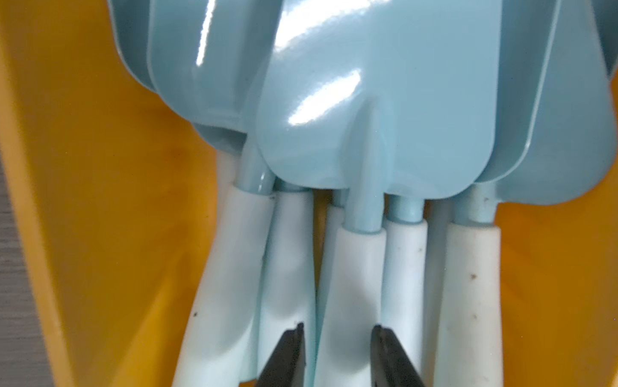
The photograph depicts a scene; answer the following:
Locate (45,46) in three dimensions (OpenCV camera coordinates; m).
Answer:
(-0.062, -0.033, 0.072)

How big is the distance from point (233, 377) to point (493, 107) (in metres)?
0.114

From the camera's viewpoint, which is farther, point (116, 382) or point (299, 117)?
point (116, 382)

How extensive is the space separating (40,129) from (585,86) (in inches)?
5.42

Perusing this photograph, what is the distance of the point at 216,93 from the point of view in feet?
0.271

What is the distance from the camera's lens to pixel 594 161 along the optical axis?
74mm

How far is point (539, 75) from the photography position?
0.226ft

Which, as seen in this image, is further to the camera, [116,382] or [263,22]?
[116,382]

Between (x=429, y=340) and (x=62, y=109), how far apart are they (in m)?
0.131

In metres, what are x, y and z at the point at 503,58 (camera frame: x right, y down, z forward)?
(0.053, -0.035, 0.074)

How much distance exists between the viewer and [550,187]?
3.25 inches

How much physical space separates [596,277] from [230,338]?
114mm

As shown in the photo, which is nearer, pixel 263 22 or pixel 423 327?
pixel 263 22

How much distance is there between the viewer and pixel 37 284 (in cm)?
7.9

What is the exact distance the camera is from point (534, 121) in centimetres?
7.3

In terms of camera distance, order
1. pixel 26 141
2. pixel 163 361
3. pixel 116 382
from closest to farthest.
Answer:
1. pixel 26 141
2. pixel 116 382
3. pixel 163 361

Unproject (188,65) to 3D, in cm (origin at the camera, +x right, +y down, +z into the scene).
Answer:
(-3.2, -3.3, 8.0)

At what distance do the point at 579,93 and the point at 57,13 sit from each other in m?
0.135

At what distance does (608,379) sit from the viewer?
0.076 metres

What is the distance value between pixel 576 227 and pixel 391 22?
83 millimetres

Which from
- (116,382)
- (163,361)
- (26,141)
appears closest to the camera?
(26,141)

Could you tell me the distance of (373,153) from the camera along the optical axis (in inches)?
3.13

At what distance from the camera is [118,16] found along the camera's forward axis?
0.275ft
